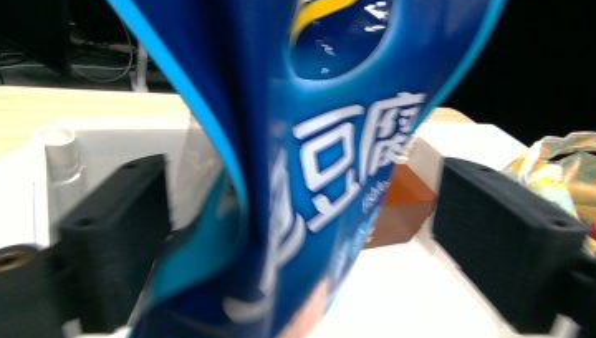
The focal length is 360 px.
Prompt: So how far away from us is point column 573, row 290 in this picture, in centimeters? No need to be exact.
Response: 7 centimeters

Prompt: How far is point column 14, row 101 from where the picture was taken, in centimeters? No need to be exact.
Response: 35 centimeters

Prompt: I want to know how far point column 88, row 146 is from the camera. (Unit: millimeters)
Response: 195 millimeters

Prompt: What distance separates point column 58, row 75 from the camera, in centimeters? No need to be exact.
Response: 151 centimeters

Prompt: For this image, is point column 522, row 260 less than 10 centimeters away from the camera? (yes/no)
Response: yes

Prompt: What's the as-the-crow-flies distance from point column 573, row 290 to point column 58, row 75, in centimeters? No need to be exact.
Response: 186 centimeters

